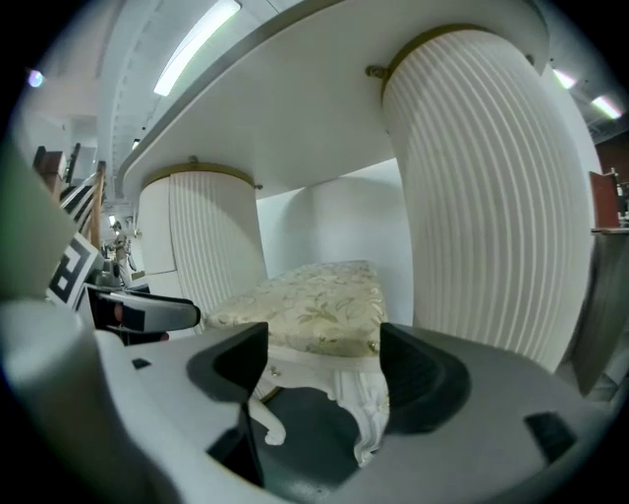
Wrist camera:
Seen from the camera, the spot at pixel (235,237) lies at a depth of 36 centimetres.
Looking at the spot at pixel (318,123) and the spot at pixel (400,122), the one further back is the spot at pixel (318,123).
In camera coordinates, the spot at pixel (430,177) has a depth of 13 centimetres.
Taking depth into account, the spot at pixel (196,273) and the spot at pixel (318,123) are 42 centimetres apart.
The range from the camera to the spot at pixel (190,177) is 26 centimetres.
